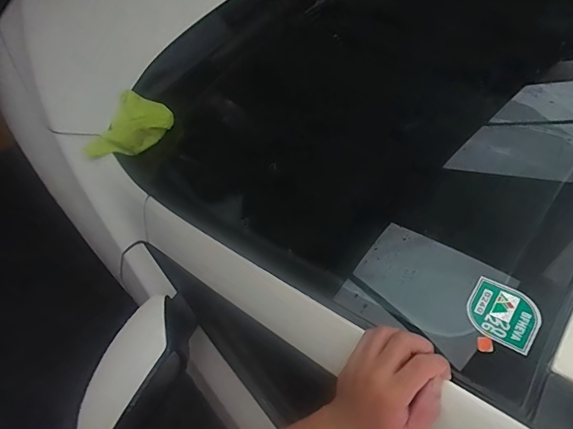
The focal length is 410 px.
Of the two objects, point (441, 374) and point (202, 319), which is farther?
point (202, 319)

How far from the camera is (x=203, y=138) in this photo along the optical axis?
4.193 ft

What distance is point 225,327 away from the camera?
0.753 meters

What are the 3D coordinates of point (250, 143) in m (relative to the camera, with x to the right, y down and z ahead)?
(-0.130, -0.260, 1.508)

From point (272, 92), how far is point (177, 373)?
103.8cm

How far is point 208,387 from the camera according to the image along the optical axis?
966 mm

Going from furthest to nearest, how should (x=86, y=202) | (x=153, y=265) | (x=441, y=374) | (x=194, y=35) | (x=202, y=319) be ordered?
(x=194, y=35)
(x=86, y=202)
(x=153, y=265)
(x=202, y=319)
(x=441, y=374)

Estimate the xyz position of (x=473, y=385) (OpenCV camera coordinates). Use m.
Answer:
(0.178, 0.163, 0.395)

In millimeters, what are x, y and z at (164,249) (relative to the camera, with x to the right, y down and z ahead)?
(-238, 68, 810)

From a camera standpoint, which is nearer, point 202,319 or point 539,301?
point 539,301

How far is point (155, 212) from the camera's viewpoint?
782 mm

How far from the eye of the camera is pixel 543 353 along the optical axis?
386 millimetres

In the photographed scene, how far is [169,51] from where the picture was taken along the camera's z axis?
107.6 centimetres

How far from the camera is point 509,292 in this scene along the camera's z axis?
0.424 m

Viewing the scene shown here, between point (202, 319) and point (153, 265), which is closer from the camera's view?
point (202, 319)

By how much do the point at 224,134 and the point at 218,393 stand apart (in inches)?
31.18

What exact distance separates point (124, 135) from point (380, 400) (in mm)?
752

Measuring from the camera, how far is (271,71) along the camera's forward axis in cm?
139.5

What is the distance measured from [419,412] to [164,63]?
3.260 ft

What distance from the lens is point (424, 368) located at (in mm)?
387

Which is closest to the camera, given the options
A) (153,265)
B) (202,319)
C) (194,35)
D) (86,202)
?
(202,319)

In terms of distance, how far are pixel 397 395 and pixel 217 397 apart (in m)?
0.722

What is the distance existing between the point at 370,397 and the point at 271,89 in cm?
123.7
